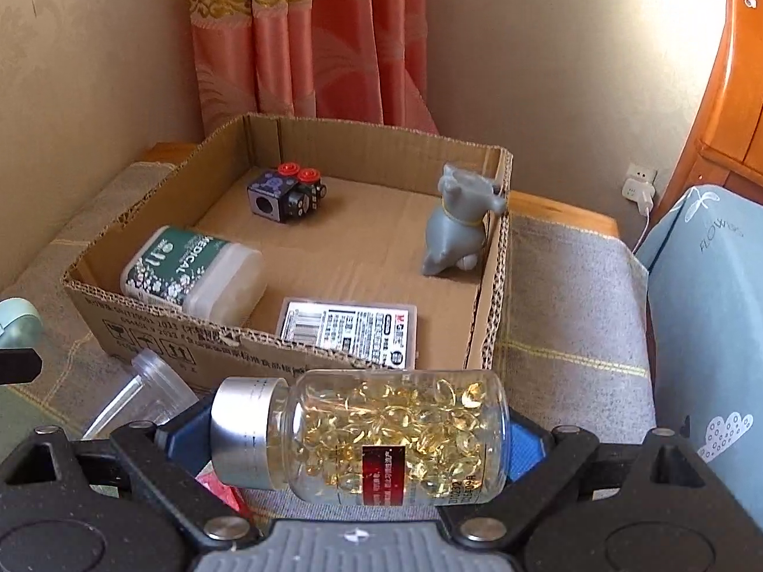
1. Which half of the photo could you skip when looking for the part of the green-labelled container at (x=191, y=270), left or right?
right
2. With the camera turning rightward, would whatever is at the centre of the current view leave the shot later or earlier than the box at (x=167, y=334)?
later
